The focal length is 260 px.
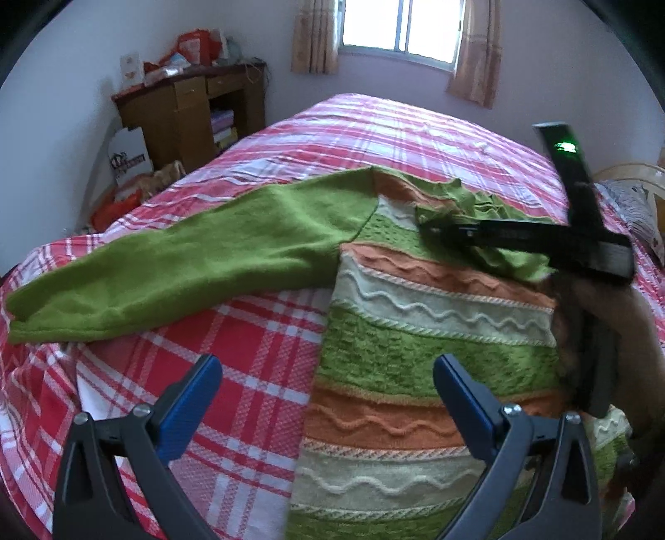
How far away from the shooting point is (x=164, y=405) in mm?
69

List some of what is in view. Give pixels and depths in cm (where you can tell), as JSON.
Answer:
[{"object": "window", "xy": [401, 27]}, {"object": "cluttered brown wooden desk", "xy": [191, 108], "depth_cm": 106.3}, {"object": "sweater", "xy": [415, 315], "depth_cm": 17.0}, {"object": "bed", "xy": [258, 357], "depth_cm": 15.1}, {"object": "red plaid cover", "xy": [374, 128], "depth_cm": 52.1}]

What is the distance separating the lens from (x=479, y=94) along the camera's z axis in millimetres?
1222

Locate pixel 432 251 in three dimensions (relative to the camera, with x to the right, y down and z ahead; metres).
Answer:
(0.097, -0.028, 0.215)

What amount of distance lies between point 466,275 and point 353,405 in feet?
0.487

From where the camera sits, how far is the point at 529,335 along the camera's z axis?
0.163 m

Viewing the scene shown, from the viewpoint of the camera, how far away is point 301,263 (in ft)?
0.587

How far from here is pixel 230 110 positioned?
1484 mm

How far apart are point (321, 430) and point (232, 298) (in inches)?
4.25

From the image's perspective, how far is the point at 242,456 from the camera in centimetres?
11.3

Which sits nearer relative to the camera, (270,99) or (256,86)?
(256,86)

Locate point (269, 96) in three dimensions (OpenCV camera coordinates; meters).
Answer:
(-0.490, -1.630, 1.751)

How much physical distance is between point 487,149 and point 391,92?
1.451m

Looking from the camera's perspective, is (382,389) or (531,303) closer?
(382,389)

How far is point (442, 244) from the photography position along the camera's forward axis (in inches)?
8.87

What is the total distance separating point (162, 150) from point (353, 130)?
1.315m

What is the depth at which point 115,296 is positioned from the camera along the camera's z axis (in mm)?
155
